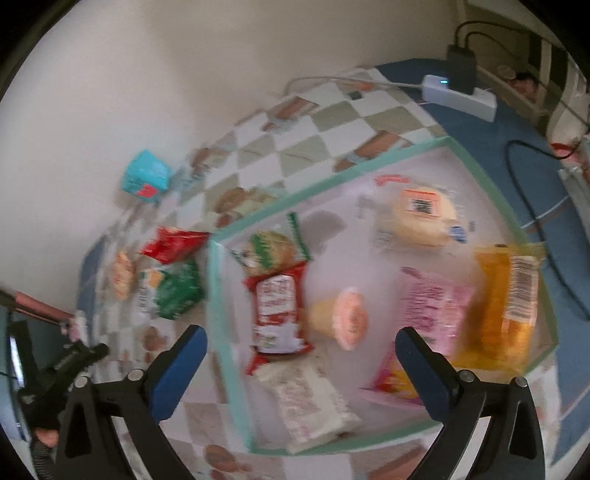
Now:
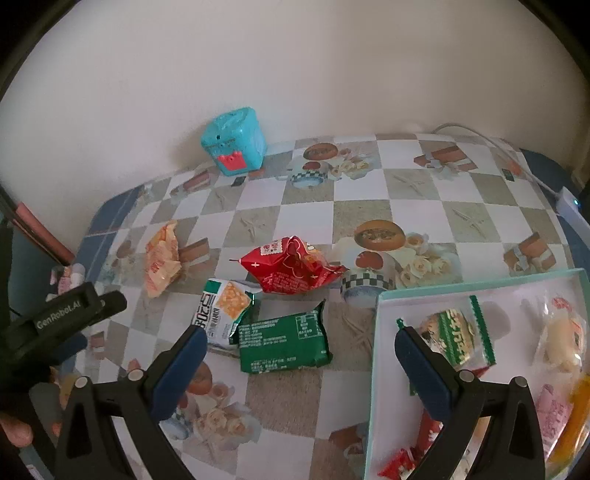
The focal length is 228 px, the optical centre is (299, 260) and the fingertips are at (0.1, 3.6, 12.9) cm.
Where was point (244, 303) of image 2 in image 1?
[160, 277]
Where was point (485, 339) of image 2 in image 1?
[300, 242]
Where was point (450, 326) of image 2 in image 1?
[260, 242]
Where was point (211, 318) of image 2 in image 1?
[147, 294]
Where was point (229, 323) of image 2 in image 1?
[154, 292]
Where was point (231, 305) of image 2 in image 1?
[153, 281]
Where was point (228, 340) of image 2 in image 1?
[156, 303]
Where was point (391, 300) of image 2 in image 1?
[223, 240]
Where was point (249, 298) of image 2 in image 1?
[162, 273]
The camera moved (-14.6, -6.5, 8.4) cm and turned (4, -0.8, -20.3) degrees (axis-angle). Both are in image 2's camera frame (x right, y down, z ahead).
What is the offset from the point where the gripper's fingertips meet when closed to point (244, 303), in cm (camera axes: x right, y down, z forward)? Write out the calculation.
Match in image 1: (160, 277)
Lens distortion: too large to triangulate
Estimated depth ≈ 20.1 cm
Right of the camera ≈ -5.0 cm
Down from the camera ≈ 3.9 cm
From the fingertips = (right, down, depth) - fingertips = (-5.0, 3.9, 20.1) - (0.1, 3.6, 12.9) = (-5.1, 0.3, 7.2) cm
Between the fingers? no
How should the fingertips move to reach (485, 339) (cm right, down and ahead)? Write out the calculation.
Match in image 1: (300, 242)
Lens distortion: too large to triangulate
Estimated depth ≈ 13.1 cm
Right of the camera ≈ 15.3 cm
Down from the camera ≈ 6.5 cm
From the fingertips = (right, down, depth) - fingertips = (15.3, 6.5, 13.1) - (0.1, 3.6, 12.9) = (15.2, 2.9, 0.2) cm
Between the fingers? no
